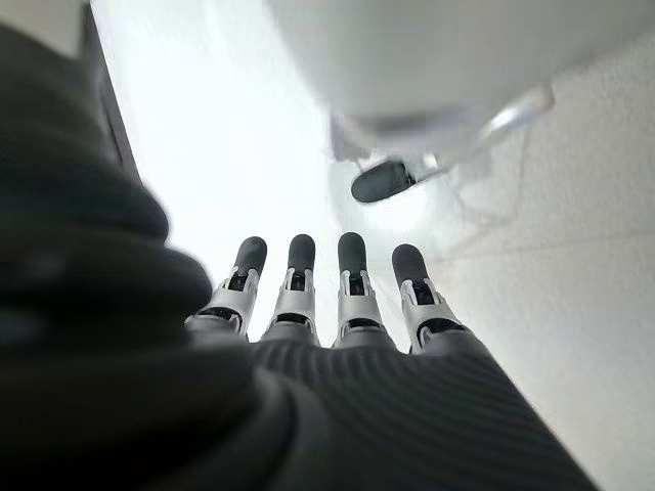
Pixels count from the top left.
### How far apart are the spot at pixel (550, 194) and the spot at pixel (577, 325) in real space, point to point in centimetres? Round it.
about 25 cm

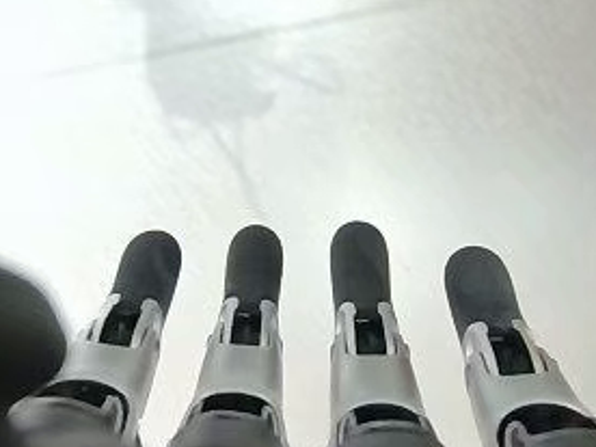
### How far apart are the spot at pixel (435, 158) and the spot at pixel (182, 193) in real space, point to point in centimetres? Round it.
about 26 cm

